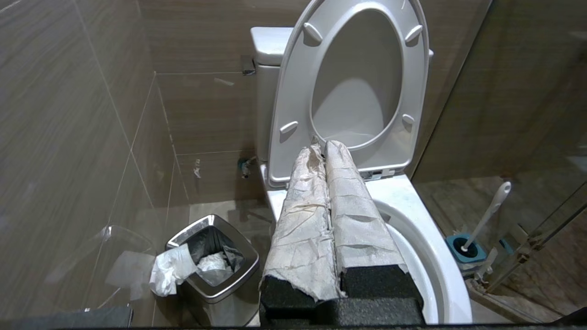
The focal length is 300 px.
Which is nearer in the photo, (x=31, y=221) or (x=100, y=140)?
(x=31, y=221)

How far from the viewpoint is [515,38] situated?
963 mm

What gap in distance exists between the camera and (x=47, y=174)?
33.8cm

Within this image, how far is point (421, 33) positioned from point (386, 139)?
25.8 cm

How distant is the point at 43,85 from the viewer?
1.121 feet

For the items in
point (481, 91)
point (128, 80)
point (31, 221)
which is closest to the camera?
point (31, 221)

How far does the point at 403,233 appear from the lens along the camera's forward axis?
775 millimetres

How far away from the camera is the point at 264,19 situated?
32.83 inches

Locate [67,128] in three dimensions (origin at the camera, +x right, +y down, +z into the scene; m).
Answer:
(-0.296, -0.054, 0.386)

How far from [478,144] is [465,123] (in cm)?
15.6

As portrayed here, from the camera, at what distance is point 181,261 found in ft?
2.425

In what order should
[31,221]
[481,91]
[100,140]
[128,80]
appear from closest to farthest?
[31,221] < [100,140] < [128,80] < [481,91]

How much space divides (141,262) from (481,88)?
1219 millimetres

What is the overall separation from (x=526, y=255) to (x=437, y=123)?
0.547 m

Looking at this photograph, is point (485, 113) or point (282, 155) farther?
point (485, 113)

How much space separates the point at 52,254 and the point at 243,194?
98.2 cm

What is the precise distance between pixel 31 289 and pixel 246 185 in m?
0.990

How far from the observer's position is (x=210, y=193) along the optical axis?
1285mm

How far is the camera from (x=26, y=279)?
0.962 ft

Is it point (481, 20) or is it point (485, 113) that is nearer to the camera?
point (481, 20)

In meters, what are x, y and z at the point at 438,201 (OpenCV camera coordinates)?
(0.642, 0.139, 1.309)

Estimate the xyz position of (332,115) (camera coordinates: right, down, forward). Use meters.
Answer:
(0.093, -0.130, 0.708)

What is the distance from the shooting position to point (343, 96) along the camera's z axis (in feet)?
2.246
